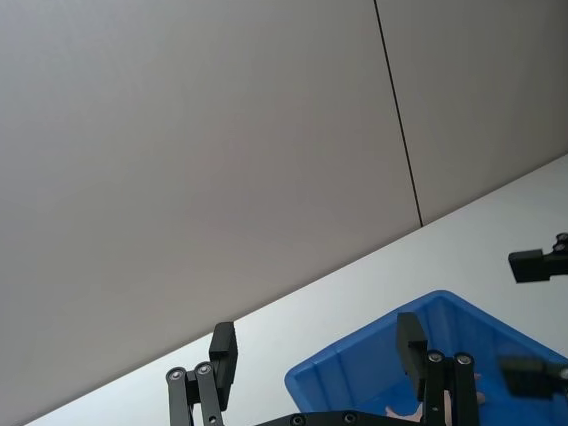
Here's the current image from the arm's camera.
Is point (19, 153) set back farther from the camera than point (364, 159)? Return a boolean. False
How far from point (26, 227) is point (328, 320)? ~0.381 meters.
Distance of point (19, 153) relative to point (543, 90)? ~0.837 meters.
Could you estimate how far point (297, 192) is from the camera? ~0.581 meters.
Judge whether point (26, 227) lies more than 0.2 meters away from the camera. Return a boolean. True
